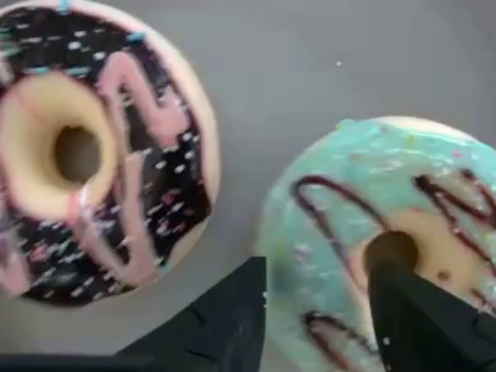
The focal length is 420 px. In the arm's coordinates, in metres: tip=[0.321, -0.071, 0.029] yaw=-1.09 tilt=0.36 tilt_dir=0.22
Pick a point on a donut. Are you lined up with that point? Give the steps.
Donut: at (57, 67)
Spot straight below the gripper: (308, 277)
Gap right in the image ≈ -0.063 m
Gap up in the image ≈ 0.053 m
Image right, in the arm's axes = (cos(yaw), sin(yaw)) = (cos(-1.09), sin(-1.09)) = (0.462, -0.887)
Image up, in the arm's axes = (-sin(yaw), cos(yaw)) = (0.887, 0.462)
Move = gap right · image right + gap up · image up = -0.063 · (0.462, -0.887) + 0.053 · (0.887, 0.462) = (0.018, 0.080) m
New position = tip + move = (0.321, -0.071) + (0.018, 0.080) = (0.339, 0.009) m
Length of the move = √(0.018² + 0.080²) = 0.082 m
Lined up (within 0.02 m)? 0.082 ≥ 0.02, so no
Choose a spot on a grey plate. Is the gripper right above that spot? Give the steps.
Grey plate: at (433, 33)
Spot straight below the gripper: (308, 277)
Gap right in the image ≈ 0.042 m
Gap up in the image ≈ 0.073 m
Image right, in the arm's axes = (cos(yaw), sin(yaw)) = (cos(-1.09), sin(-1.09)) = (0.462, -0.887)
Image up, in the arm's axes = (-sin(yaw), cos(yaw)) = (0.887, 0.462)
Move = gap right · image right + gap up · image up = 0.042 · (0.462, -0.887) + 0.073 · (0.887, 0.462) = (0.084, -0.004) m
New position = tip + move = (0.321, -0.071) + (0.084, -0.004) = (0.405, -0.075) m
Length of the move = √(0.084² + (-0.004)²) = 0.084 m
Lined up (within 0.02 m)? 0.084 ≥ 0.02, so no
